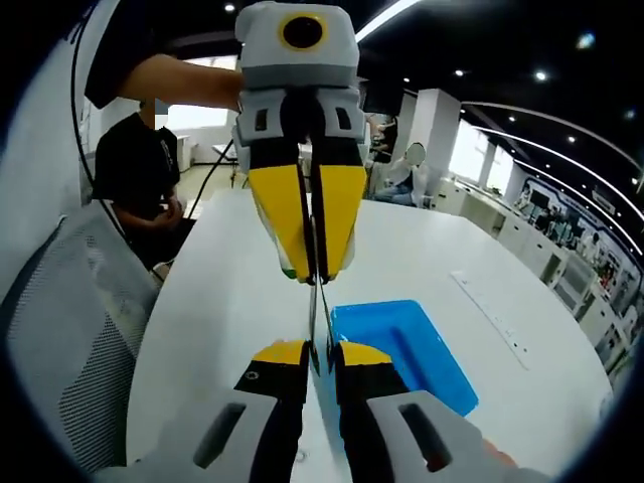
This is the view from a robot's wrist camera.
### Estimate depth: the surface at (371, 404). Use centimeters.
5.5

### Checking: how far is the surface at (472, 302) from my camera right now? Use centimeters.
35.6

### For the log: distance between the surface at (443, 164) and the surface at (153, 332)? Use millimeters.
4796

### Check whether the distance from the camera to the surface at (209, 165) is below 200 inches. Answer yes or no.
Yes

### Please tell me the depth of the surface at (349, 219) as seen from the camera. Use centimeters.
8.4

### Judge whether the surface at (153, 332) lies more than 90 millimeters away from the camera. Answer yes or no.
Yes

